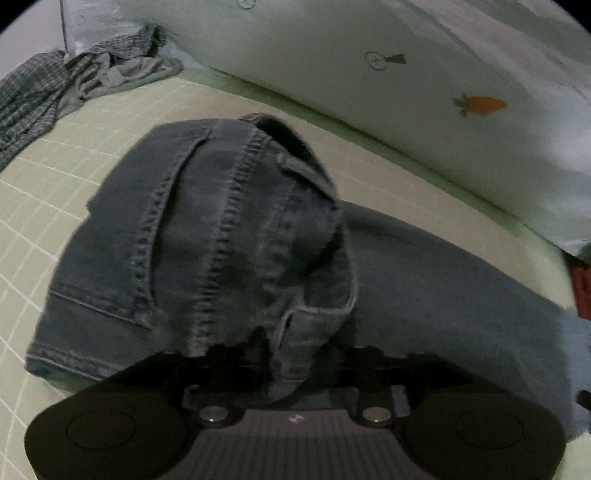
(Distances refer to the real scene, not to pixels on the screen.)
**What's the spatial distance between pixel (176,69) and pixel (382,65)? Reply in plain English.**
My estimate is 0.385 m.

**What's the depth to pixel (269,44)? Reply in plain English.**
Roughly 0.293 m from the viewpoint.

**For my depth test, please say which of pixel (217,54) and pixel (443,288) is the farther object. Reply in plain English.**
Pixel (217,54) is the farther one.

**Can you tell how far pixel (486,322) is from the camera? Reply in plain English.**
The depth is 0.245 m.

